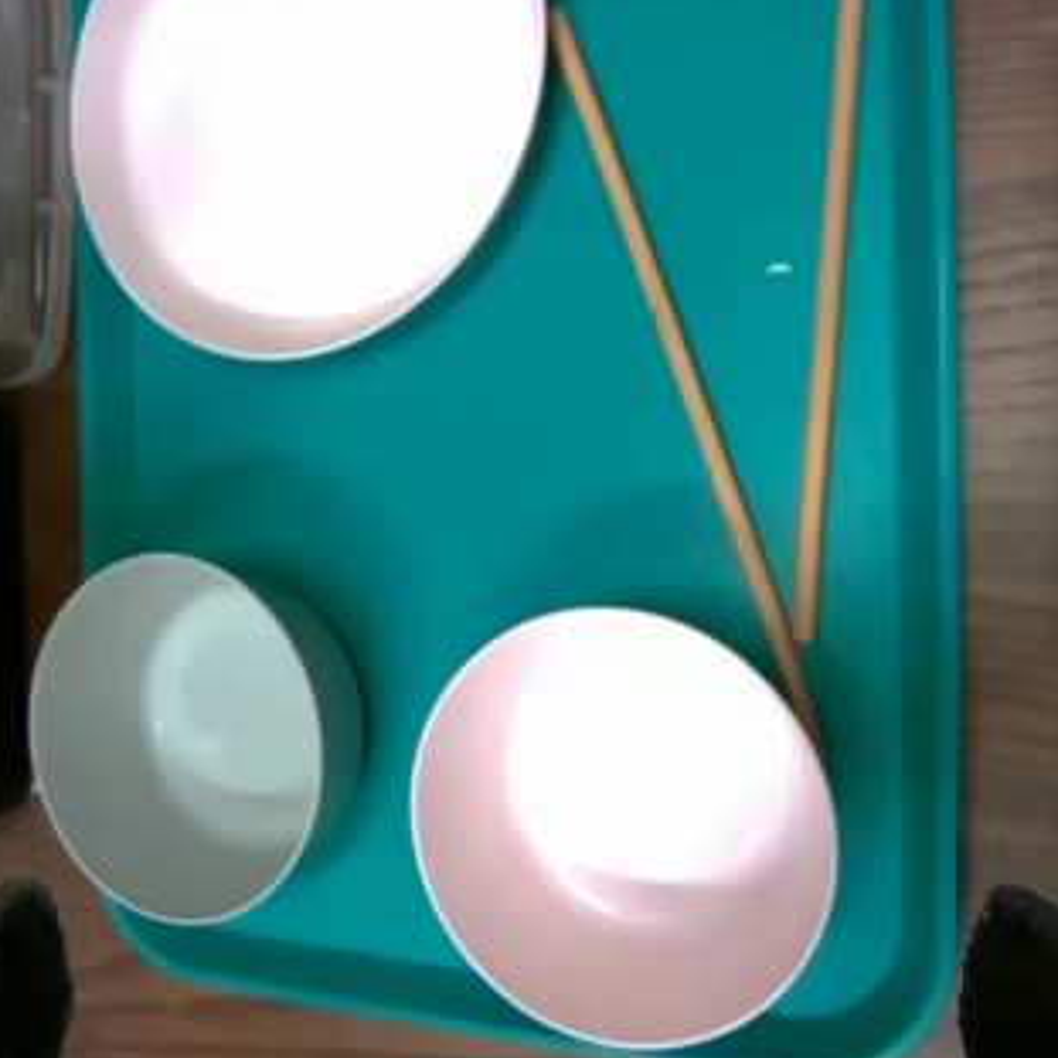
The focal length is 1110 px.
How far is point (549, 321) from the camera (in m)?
0.351
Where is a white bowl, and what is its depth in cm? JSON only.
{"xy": [192, 695], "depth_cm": 40.6}
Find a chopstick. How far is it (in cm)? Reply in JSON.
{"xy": [563, 28], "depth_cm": 34.2}
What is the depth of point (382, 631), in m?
0.378
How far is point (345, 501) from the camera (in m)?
0.382
